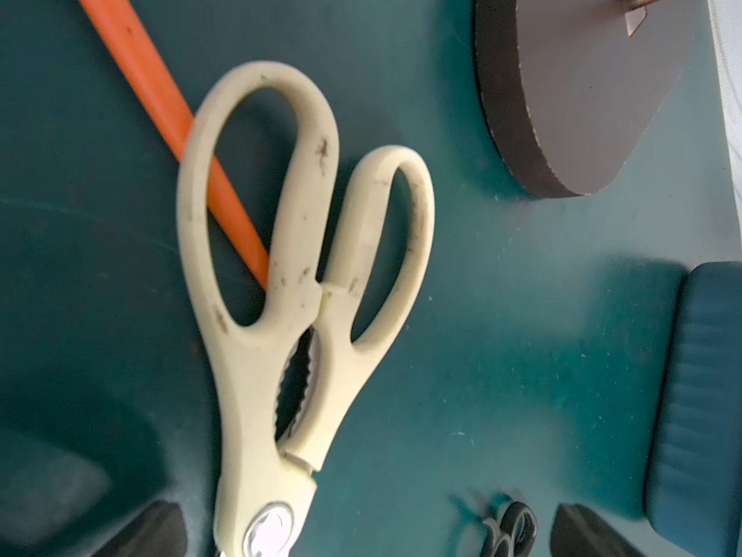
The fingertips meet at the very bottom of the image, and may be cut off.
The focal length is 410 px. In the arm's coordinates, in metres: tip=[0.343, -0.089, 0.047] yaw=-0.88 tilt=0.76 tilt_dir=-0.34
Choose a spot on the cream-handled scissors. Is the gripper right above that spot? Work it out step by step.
Cream-handled scissors: pixel (264, 482)
Going straight down, the gripper lands at: (312, 481)
Gap right in the image ≈ -0.015 m
Gap up in the image ≈ 0.005 m
Image right, in the arm's axes = (cos(yaw), sin(yaw)) = (cos(-0.88), sin(-0.88)) = (0.637, -0.771)
Image up, in the arm's axes = (-sin(yaw), cos(yaw)) = (0.771, 0.637)
Move = gap right × image right + gap up × image up = -0.015 × (0.637, -0.771) + 0.005 × (0.771, 0.637) = (-0.006, 0.015) m
Goal = tip + move = (0.343, -0.089) + (-0.006, 0.015) = (0.337, -0.074) m
Distance to move = √((-0.006)² + 0.015²) = 0.016 m
Lined up (within 0.02 m)? 0.016 < 0.02, so yes
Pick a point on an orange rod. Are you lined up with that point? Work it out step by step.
Orange rod: pixel (156, 81)
Going straight down, the gripper lands at: (312, 481)
Gap right in the image ≈ -0.035 m
Gap up in the image ≈ 0.095 m
Image right, in the arm's axes = (cos(yaw), sin(yaw)) = (cos(-0.88), sin(-0.88)) = (0.637, -0.771)
Image up, in the arm's axes = (-sin(yaw), cos(yaw)) = (0.771, 0.637)
Move = gap right × image right + gap up × image up = -0.035 × (0.637, -0.771) + 0.095 × (0.771, 0.637) = (0.051, 0.087) m
Goal = tip + move = (0.343, -0.089) + (0.051, 0.087) = (0.394, -0.002) m
Distance to move = √(0.051² + 0.087²) = 0.101 m
Lined up (within 0.02 m)? 0.101 ≥ 0.02, so no
